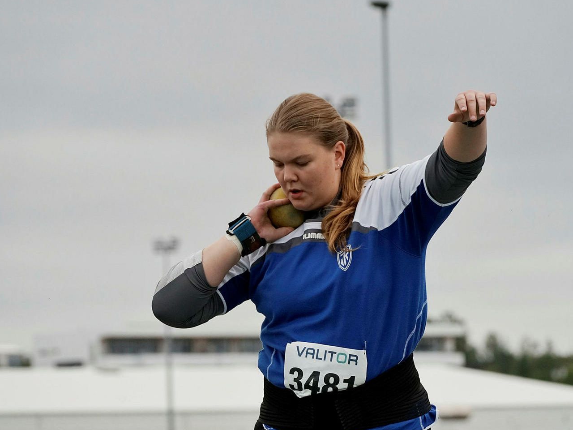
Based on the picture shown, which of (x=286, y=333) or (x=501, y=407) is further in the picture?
(x=501, y=407)

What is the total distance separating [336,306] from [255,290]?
1.36ft

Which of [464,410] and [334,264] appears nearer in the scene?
[334,264]

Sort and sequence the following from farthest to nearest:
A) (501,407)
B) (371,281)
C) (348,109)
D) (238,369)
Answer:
(238,369) > (501,407) > (348,109) > (371,281)

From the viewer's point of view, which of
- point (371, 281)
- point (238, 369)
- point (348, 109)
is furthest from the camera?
point (238, 369)

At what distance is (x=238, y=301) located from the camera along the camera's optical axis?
339cm

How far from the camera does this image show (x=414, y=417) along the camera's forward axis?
10.3ft

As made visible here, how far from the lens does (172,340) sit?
204 feet

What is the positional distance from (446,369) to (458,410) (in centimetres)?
1949

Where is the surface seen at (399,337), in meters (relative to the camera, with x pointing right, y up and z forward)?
(0.39, -0.42, 3.04)

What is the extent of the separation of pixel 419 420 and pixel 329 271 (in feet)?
2.11

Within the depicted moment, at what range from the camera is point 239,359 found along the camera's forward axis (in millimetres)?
58760

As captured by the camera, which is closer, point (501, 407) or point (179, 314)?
point (179, 314)

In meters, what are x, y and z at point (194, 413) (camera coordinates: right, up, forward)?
(-3.38, -7.29, 32.51)

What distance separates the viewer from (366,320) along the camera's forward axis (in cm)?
296

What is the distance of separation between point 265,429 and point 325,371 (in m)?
0.43

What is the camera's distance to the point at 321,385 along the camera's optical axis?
3.02 m

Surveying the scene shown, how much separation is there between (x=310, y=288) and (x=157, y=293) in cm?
63

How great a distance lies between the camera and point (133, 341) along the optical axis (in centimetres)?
6020

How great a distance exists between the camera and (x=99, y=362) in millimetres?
56342

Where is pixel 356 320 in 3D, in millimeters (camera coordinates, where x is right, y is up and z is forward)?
(234, -355, 2955)

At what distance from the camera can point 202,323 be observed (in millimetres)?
3464

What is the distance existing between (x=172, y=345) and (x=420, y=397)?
59617 mm
